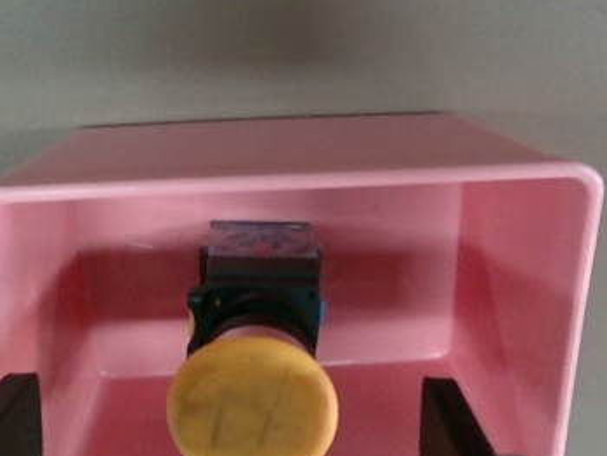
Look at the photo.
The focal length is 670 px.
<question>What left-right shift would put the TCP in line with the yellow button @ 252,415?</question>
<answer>0.4 cm right to line up with the yellow button @ 252,415.</answer>
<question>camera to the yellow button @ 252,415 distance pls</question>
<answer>14.7 cm from the camera.</answer>
